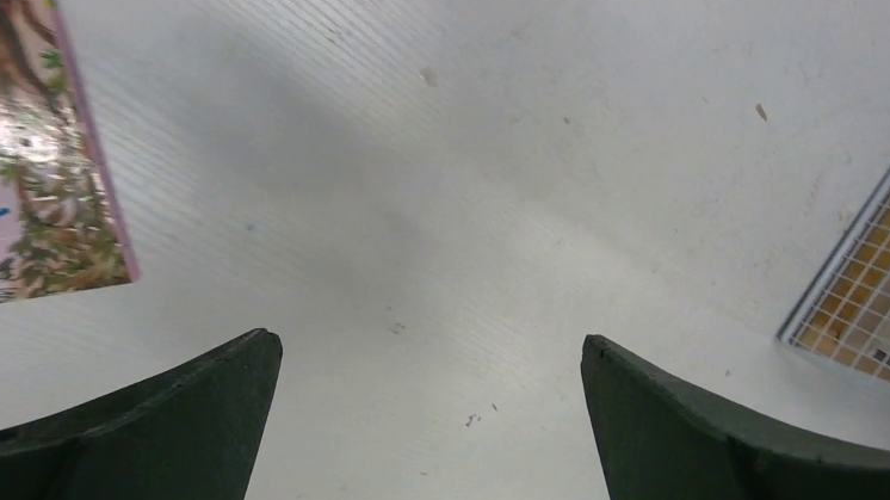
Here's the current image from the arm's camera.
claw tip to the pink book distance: 15.6 cm
